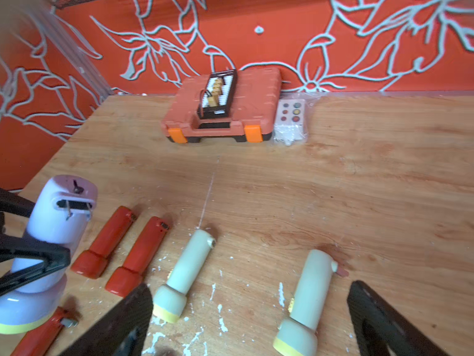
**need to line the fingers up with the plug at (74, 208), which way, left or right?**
left

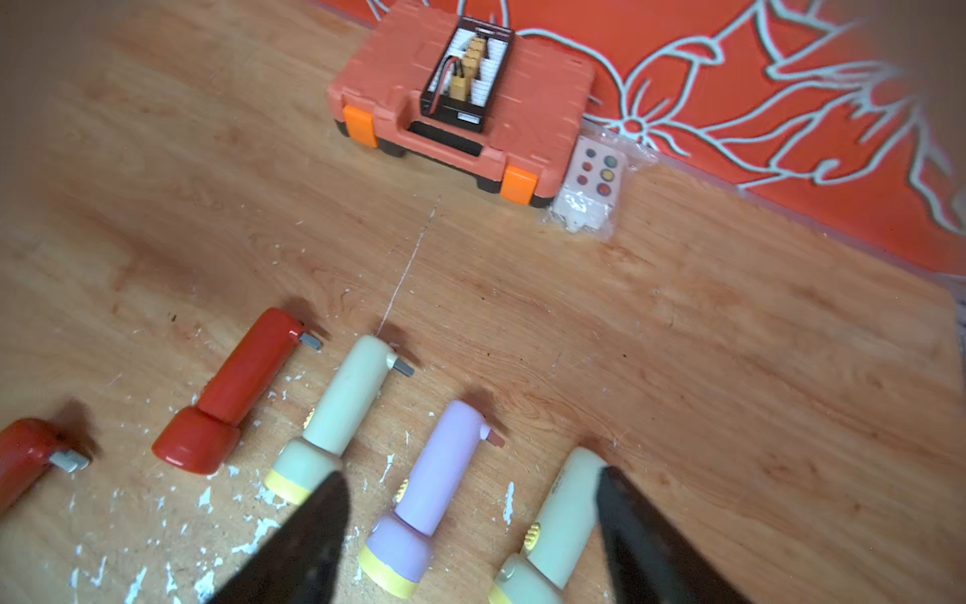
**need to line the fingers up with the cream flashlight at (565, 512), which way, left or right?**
right

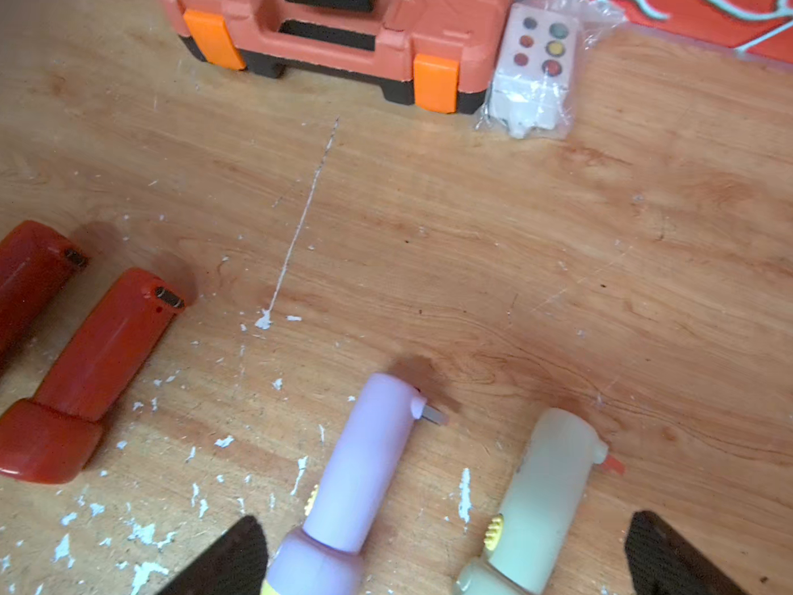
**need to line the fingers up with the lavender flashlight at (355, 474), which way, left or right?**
left

